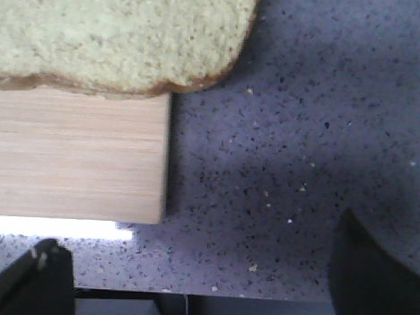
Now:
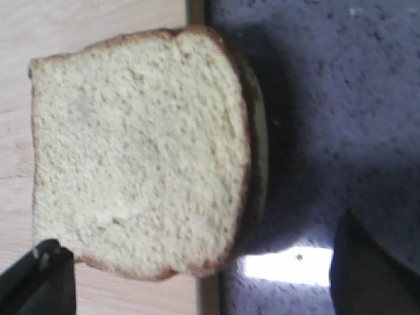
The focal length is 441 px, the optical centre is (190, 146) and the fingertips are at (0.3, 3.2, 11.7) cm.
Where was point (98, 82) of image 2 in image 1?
out of view
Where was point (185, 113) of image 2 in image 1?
out of view
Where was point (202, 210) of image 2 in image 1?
[209, 31]
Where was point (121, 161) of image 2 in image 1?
out of view
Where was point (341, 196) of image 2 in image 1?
[290, 46]
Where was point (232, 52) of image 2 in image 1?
out of view
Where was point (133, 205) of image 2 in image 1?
[124, 23]
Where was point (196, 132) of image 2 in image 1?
out of view
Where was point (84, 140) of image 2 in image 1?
out of view
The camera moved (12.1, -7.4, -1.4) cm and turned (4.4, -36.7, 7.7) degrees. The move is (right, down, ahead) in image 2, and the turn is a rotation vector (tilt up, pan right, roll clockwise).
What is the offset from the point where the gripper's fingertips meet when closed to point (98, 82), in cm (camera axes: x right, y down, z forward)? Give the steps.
Match in image 1: out of view, so can't triangulate
Estimated depth ≈ 22.4 cm
Right of the camera = (x − centre x) × depth / focal length = (98 − 190) × 22.4 / 441 = -4.7 cm
Down from the camera = (y − centre y) × depth / focal length = (82 − 146) × 22.4 / 441 = -3.3 cm
Offset = (right, down, depth) − fingertips = (-4.7, -3.3, 22.4) − (0.3, 3.2, 11.7) = (-5.0, -6.5, 10.7) cm
Would closing now pinch that exact spot? no
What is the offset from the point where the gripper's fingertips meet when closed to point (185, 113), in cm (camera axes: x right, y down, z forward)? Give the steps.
Match in image 1: out of view, so can't triangulate
Estimated depth ≈ 18.7 cm
Right of the camera = (x − centre x) × depth / focal length = (185 − 190) × 18.7 / 441 = -0.2 cm
Down from the camera = (y − centre y) × depth / focal length = (113 − 146) × 18.7 / 441 = -1.4 cm
Offset = (right, down, depth) − fingertips = (-0.2, -1.4, 18.7) − (0.3, 3.2, 11.7) = (-0.5, -4.6, 7.0) cm
Would closing now pinch that exact spot? no
